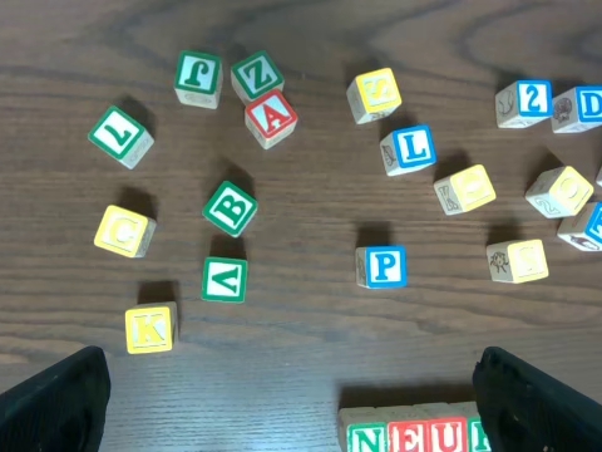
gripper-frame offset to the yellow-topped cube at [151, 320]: Left: 9.4 centimeters; down: 11.0 centimeters; forward: 15.2 centimeters
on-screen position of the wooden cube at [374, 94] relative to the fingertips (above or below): Above
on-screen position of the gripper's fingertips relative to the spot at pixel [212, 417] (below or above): Above
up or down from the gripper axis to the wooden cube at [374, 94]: Up
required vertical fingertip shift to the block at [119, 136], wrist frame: Up: 0.3 centimeters
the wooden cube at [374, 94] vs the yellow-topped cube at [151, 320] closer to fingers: The yellow-topped cube
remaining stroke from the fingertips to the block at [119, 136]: 21.5 centimeters
